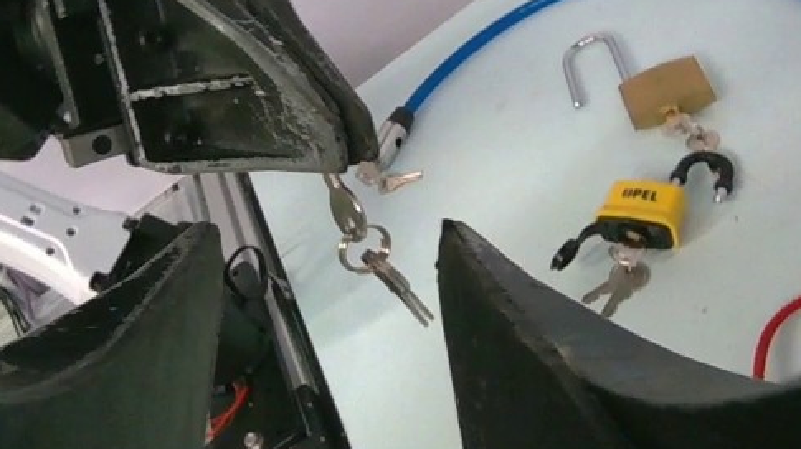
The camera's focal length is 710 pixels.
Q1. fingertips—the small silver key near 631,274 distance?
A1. 34.9 cm

